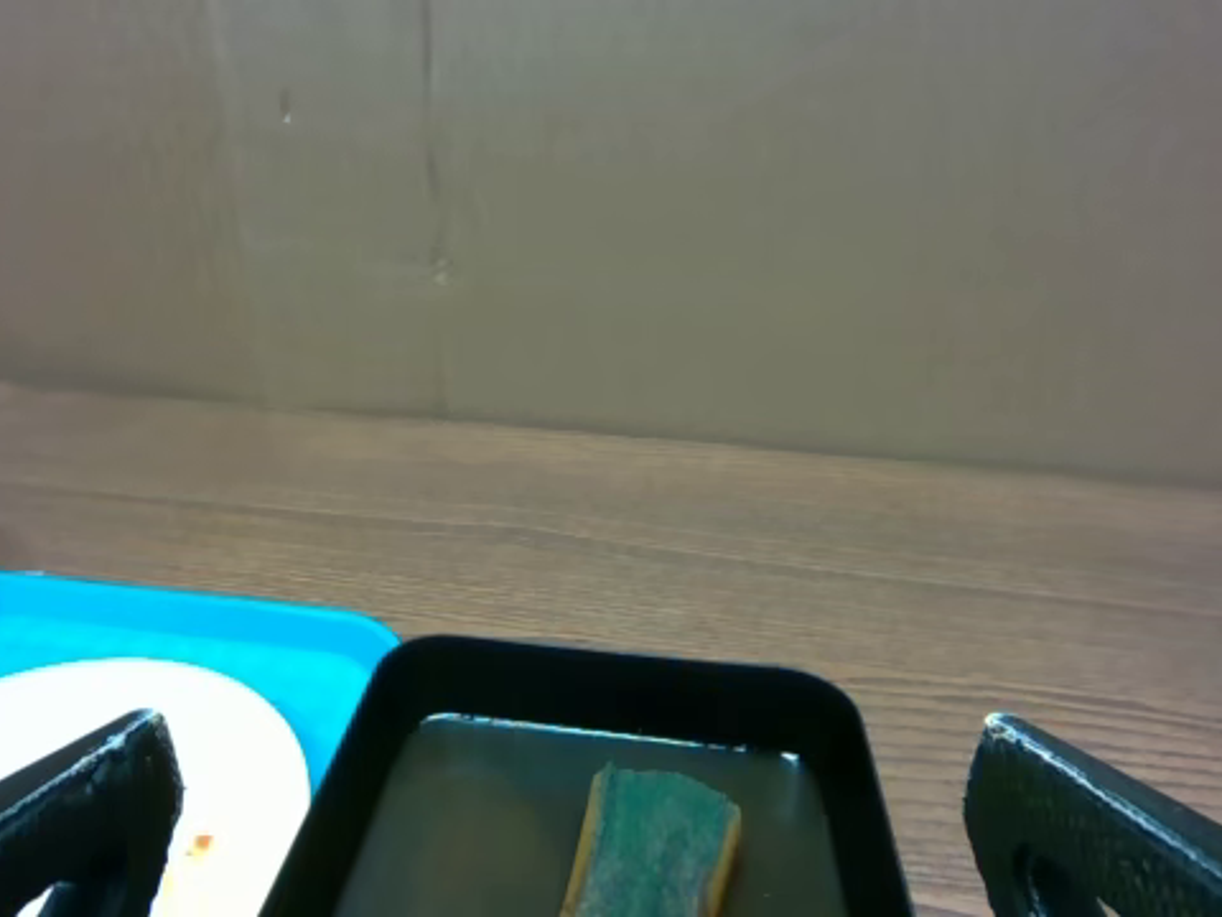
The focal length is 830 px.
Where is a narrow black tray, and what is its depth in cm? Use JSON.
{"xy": [492, 722], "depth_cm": 34.8}
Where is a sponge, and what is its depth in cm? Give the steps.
Pixel: (658, 844)
Endpoints: (581, 835), (729, 872)
Span in the image = sqrt((729 - 581)^2 + (872 - 835)^2) = 153 px
Physical span ≈ 5.0 cm
Distance = focal length * physical span / span in the image = 830 * 5.0 / 153 = 27.1 cm
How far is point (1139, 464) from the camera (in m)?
0.596
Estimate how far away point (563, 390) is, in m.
0.634
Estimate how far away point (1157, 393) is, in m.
0.569
